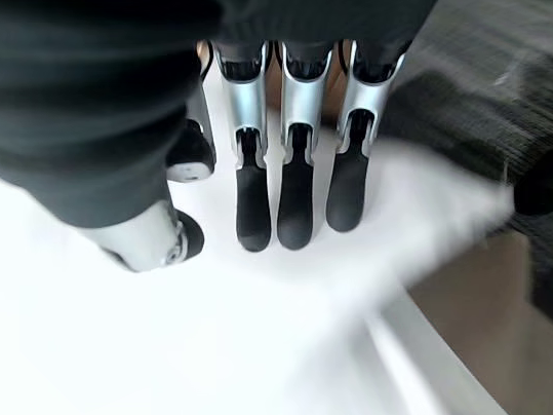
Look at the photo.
1. Between the spot at 241,71 and the spot at 369,97, how far is it in centimeters? A rough figure will do. Don't use digits.
five centimetres
2. Which is closest to the camera between the spot at 83,232 and the spot at 369,97?
the spot at 83,232
3. For this image, determine the depth of the spot at 76,183. I need it in centimeters. A rough figure will do. Don't use digits.
six centimetres
